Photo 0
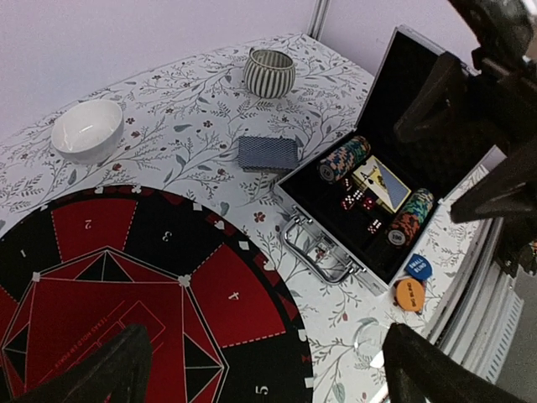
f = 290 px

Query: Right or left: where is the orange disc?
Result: Right
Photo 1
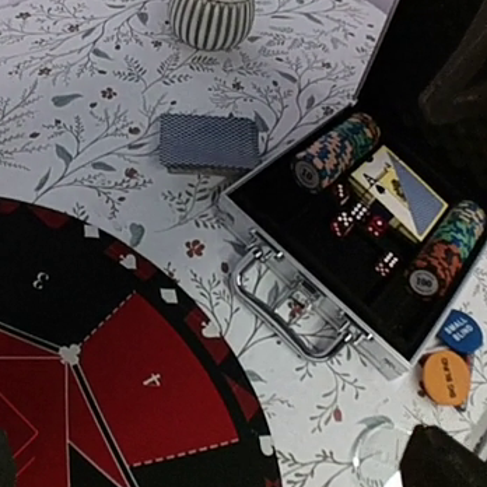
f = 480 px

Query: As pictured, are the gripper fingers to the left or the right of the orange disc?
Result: Left
